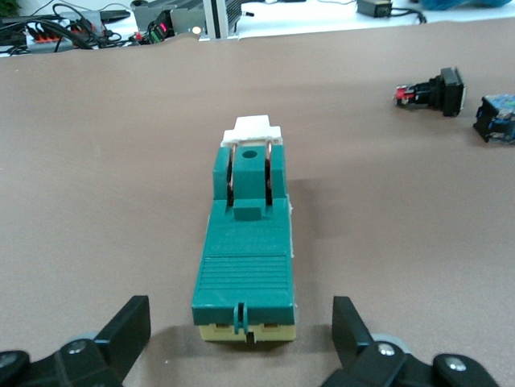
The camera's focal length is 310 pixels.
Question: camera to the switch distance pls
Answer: It's about 6.1 in away.

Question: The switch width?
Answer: About 1.7 in across.

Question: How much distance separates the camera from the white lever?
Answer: Looks like 8.2 in.

